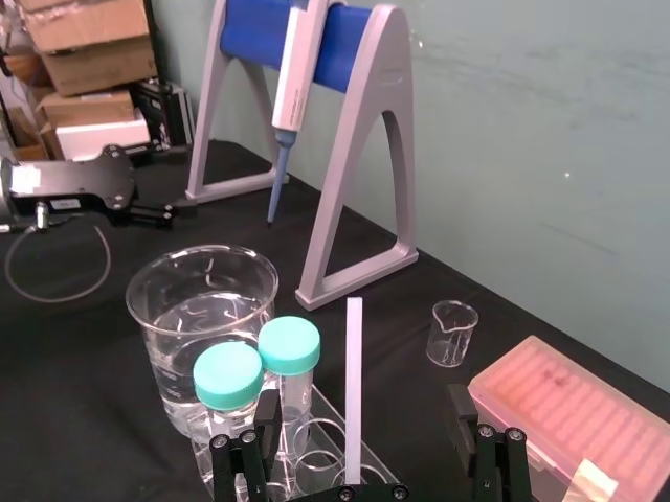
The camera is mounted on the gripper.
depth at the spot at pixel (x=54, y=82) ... 59 inches
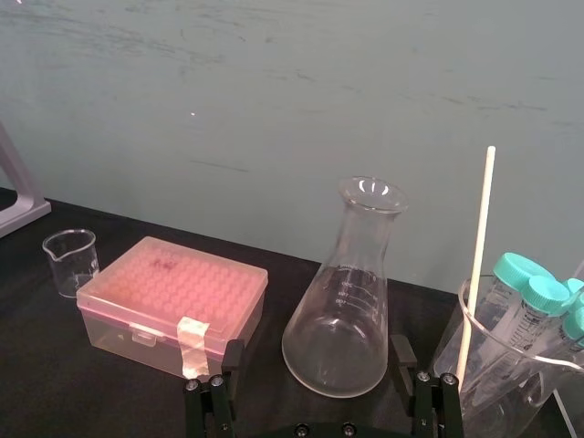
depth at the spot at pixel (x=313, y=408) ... 10 inches
